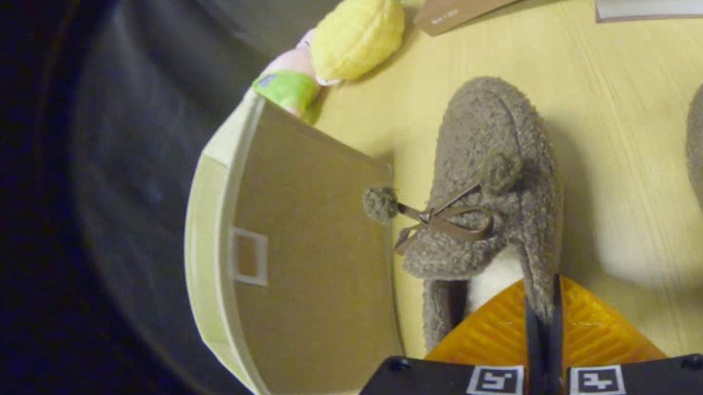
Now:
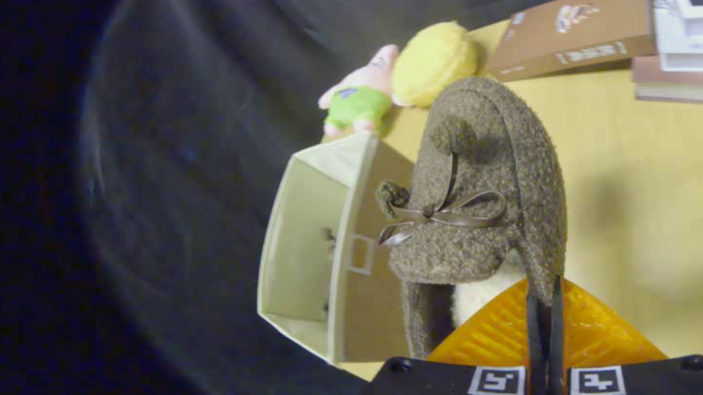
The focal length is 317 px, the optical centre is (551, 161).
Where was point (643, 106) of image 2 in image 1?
[608, 30]
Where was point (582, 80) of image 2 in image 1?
[530, 14]
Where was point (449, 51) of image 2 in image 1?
[370, 10]
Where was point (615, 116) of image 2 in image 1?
[574, 45]
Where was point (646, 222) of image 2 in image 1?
[645, 166]
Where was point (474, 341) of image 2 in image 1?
on the gripper
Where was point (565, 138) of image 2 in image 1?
[514, 78]
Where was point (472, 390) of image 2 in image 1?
on the gripper
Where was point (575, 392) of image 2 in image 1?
on the gripper
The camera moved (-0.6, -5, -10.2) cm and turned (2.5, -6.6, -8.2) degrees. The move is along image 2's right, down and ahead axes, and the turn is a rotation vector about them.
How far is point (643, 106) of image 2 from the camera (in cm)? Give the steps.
Same point in image 1: (608, 30)
Lens distortion: too large to triangulate
Depth by eye ≈ 40.9 cm
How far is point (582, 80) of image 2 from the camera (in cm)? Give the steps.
Same point in image 1: (530, 14)
Lens distortion: too large to triangulate
Depth by eye ≈ 46.6 cm
